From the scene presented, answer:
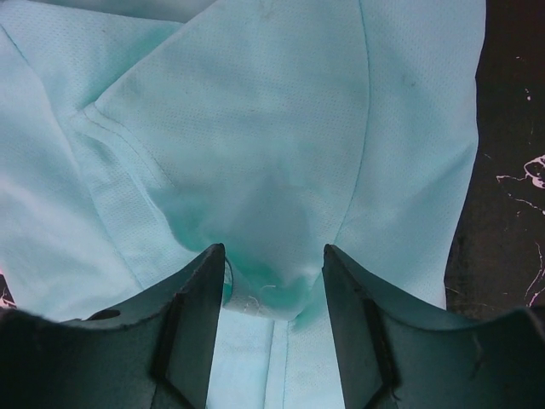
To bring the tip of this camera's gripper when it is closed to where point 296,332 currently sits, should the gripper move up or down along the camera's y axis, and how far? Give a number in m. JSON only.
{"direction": "down", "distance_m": 0.051}

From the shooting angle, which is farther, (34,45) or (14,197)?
(14,197)

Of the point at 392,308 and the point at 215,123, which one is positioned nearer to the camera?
the point at 392,308

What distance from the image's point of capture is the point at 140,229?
18.0 centimetres

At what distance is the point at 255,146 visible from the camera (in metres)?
0.159

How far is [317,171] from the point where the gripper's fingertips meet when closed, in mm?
44

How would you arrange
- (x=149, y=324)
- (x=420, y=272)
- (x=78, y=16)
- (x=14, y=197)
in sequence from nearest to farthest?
(x=149, y=324), (x=78, y=16), (x=420, y=272), (x=14, y=197)

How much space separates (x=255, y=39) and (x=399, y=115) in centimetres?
7.0

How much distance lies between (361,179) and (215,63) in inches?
3.31

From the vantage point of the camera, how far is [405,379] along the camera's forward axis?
6.0 cm

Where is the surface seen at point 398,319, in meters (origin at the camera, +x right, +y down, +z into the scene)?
(0.025, 0.023, 0.068)

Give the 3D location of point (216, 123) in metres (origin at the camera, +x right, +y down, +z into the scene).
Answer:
(-0.028, -0.040, 0.156)

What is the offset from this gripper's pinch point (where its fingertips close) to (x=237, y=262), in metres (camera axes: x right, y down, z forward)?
(-0.019, 0.009, 0.026)

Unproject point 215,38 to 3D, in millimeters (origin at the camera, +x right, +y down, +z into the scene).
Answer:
(-26, -71, 140)

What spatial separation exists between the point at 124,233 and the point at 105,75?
8.1 cm

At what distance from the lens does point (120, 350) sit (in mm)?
52

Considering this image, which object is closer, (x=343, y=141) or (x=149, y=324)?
(x=149, y=324)

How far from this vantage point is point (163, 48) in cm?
14.1

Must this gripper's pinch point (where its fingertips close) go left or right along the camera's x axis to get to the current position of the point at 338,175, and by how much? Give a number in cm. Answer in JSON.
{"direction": "right", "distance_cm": 3.2}

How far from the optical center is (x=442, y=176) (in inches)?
5.95

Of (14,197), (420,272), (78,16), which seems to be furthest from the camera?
(14,197)

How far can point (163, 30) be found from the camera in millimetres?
143

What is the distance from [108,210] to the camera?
178 mm

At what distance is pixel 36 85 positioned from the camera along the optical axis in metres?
0.155

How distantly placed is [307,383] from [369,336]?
0.150 metres

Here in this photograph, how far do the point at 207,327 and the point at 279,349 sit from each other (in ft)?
0.326

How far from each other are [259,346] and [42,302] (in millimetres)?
136
